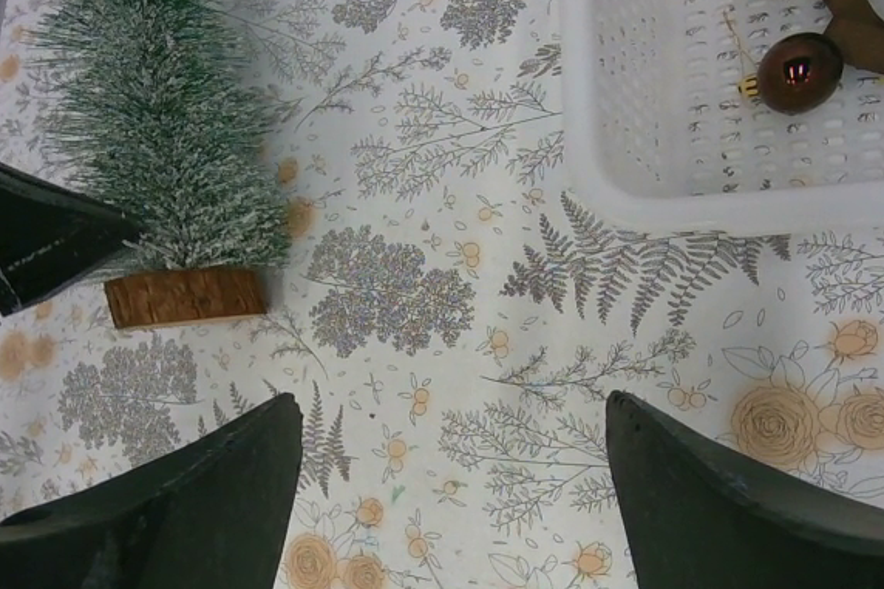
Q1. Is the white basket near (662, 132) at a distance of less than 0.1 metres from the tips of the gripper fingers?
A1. No.

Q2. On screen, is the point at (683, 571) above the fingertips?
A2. No.

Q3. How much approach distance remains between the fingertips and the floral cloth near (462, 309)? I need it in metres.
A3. About 0.172 metres along the axis.

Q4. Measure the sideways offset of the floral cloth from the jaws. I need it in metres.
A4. Maybe 0.006 metres to the right.

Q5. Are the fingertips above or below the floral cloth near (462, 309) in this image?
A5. In the image, the fingertips are below the floral cloth near (462, 309).

